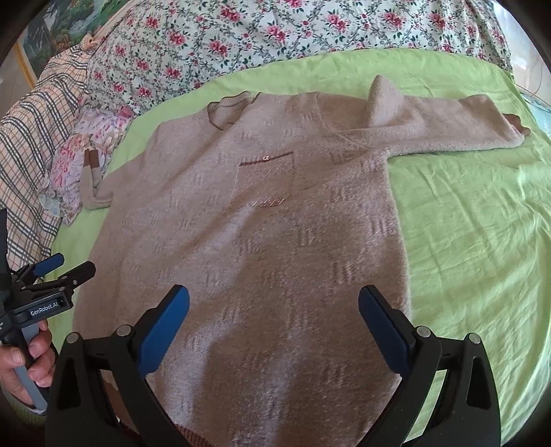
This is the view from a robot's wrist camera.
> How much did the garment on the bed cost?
Can't tell from the photo.
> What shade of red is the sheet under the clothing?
The sheet isn't red; it's light green.
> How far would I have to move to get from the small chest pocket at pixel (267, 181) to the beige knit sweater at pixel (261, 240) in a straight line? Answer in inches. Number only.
3.2
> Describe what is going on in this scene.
A brownish-beige long-sleeved garment is spread out on a bed with a light green sheet, with floral and plaid fabrics around the far edges. Black gripper arms with blue parts reach in from the bottom, and a hand is holding a similar black and blue device at the left.
